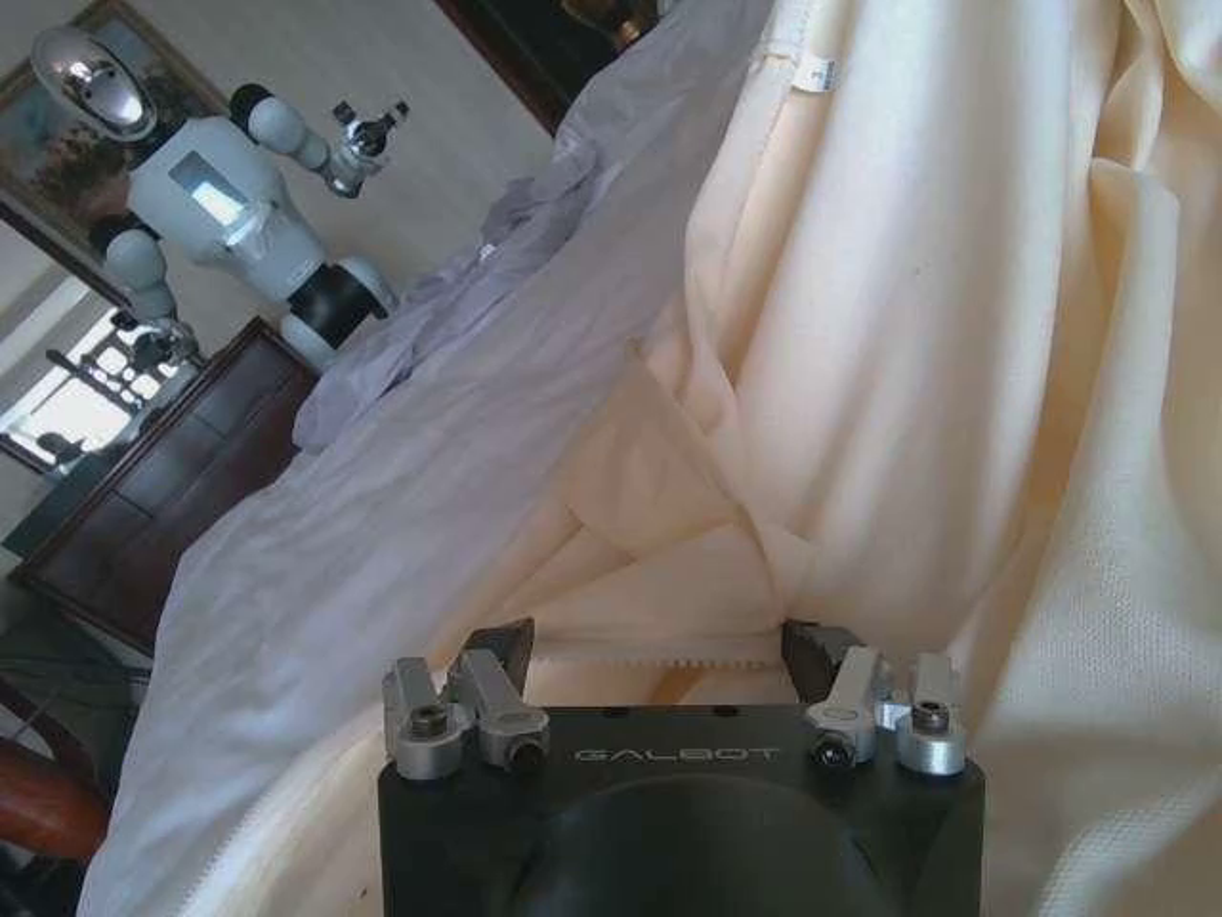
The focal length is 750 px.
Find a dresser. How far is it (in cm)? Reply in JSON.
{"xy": [104, 554], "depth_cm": 250.3}
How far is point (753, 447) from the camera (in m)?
0.245
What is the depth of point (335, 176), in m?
1.887
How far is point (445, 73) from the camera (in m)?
3.311
